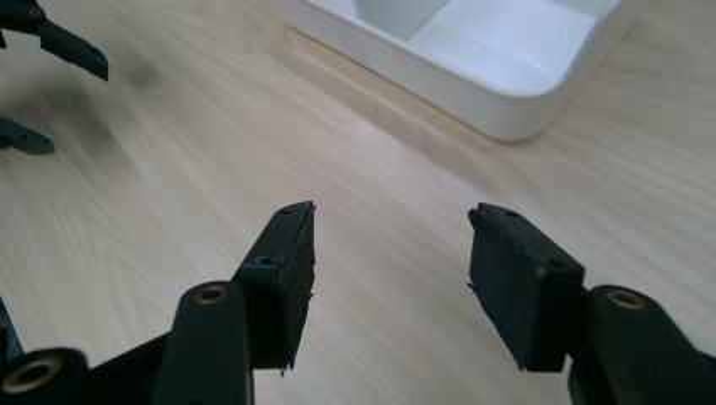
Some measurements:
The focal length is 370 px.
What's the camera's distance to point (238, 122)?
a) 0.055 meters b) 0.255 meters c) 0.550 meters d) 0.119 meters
b
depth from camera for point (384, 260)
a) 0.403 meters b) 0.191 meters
b
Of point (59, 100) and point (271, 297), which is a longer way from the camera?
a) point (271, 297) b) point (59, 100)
b
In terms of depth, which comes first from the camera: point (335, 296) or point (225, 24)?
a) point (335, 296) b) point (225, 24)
a
